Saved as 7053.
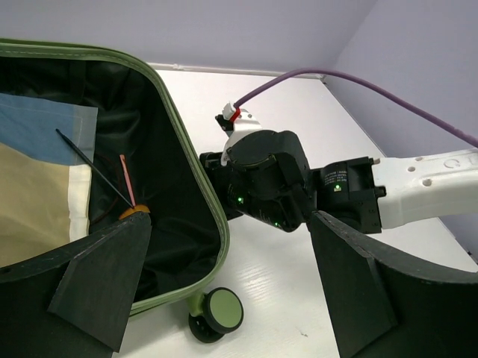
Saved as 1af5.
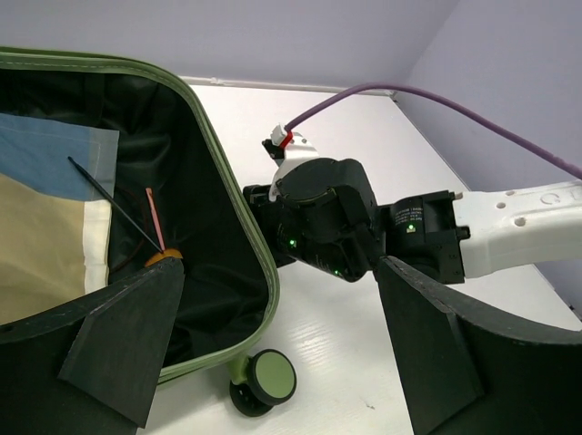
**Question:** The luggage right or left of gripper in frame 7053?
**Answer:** Left.

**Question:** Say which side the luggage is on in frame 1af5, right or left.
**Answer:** Left.

